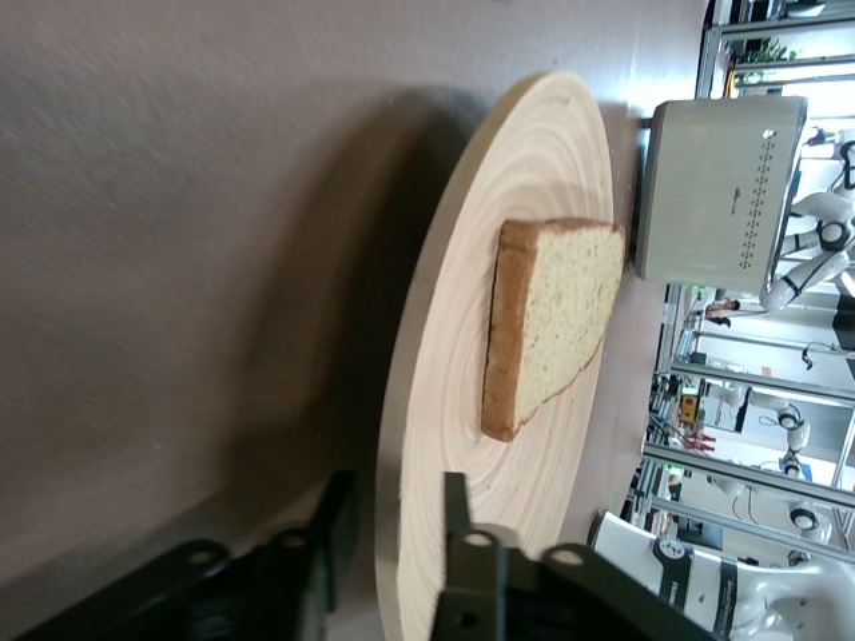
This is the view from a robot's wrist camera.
1. For alignment with the bread, is a rightward move of the end effector required?
yes
2. wrist camera: gripper needs up or down to point at the bread?
In the gripper's camera frame, the direction toward the bread is up.
3. How far ahead, along the approach direction, is the bread from the gripper fingers, in centimetres?
Along the tool axis, the bread sits beyond the tool tip by 12.6 cm.
